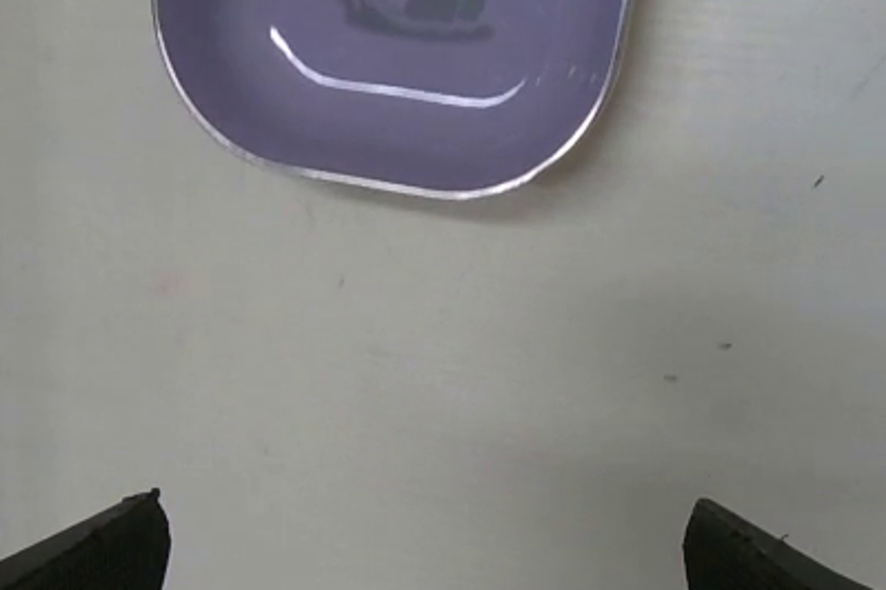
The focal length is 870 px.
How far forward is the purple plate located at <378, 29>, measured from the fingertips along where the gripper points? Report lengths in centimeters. 20.0 centimeters.
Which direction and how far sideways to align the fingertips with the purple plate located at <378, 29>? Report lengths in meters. 0.022 meters to the left.
